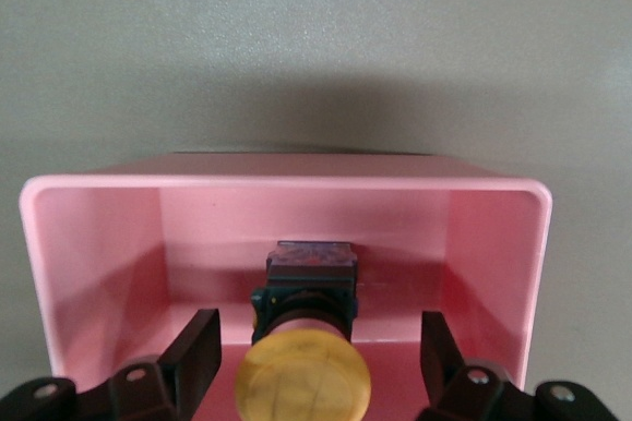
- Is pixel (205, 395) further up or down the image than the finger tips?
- down
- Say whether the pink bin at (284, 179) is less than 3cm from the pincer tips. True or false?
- false
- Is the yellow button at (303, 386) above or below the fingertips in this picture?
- below
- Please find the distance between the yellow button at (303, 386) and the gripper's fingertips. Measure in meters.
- 0.050m
